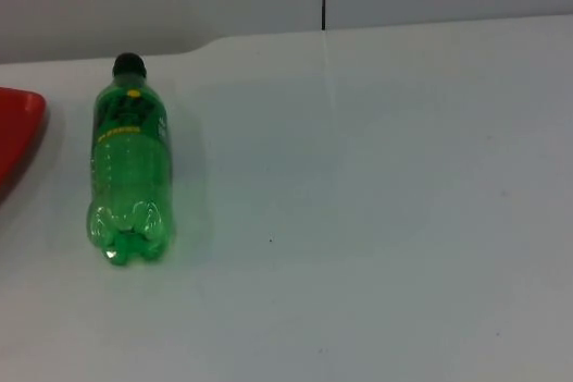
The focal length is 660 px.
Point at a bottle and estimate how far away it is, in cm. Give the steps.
Pixel: (129, 212)
Opposite edges: (91, 160), (170, 157)
Size in pixels = √((170 − 91)² + (160 − 157)²) = 79 px
True size ≈ 6.1 cm
Distance = focal length × true size / size in pixels = 660 × 6.1 / 79 = 51.0 cm
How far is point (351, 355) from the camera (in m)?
0.46
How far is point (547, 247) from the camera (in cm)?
51.2
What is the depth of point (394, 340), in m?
0.46
